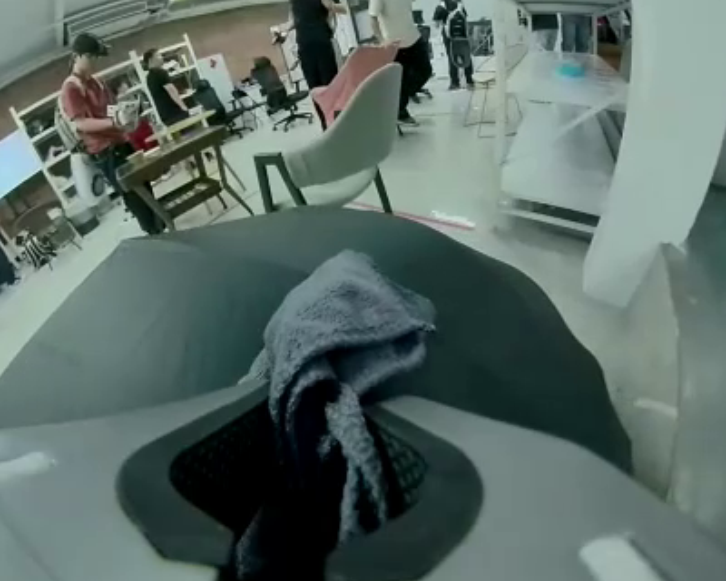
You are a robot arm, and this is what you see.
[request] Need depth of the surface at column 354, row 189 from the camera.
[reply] That's 0.86 metres.
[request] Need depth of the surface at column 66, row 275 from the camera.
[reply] That's 1.72 metres.
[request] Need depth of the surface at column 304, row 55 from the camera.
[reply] That's 1.89 metres.
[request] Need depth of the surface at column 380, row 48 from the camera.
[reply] That's 1.55 metres.
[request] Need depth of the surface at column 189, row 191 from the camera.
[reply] That's 1.50 metres.
